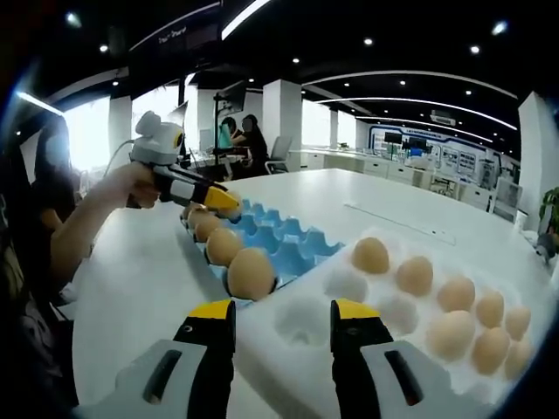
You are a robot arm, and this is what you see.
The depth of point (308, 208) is 0.42 m.
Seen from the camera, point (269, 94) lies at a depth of 3.81 m.
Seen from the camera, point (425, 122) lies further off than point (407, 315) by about 4.27 m.
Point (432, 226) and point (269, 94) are 4.64 m apart.
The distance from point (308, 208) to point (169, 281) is 0.33 m.
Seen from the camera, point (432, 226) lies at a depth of 0.32 m.
